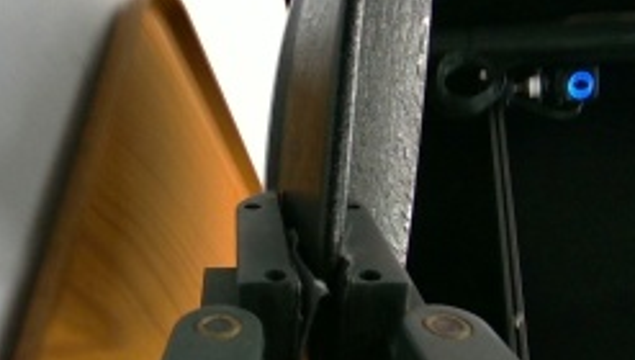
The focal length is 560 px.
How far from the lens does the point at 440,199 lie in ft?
4.429

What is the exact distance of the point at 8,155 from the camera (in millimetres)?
145

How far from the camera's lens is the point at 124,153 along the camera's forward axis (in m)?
0.207

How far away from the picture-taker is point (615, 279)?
1287mm

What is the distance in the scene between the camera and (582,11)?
1390 millimetres

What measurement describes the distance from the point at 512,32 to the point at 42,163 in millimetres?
1369

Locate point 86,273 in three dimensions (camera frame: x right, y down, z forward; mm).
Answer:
(-77, 31, 178)

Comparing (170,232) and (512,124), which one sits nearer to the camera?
(170,232)

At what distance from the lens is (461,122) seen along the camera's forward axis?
1.391 meters

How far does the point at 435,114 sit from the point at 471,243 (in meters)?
0.319

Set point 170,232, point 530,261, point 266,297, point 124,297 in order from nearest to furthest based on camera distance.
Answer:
point 266,297
point 124,297
point 170,232
point 530,261

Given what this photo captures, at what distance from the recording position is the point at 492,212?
1.344 m

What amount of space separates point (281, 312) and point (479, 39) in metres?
1.381

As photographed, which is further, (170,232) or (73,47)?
(170,232)

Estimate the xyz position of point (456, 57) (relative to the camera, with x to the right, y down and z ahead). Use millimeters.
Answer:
(318, -284, 1357)

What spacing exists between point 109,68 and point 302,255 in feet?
0.442

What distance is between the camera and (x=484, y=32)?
137.8cm

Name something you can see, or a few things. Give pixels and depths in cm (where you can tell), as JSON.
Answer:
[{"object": "plate", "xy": [376, 60]}, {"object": "tray", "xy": [132, 230], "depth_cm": 21.1}]
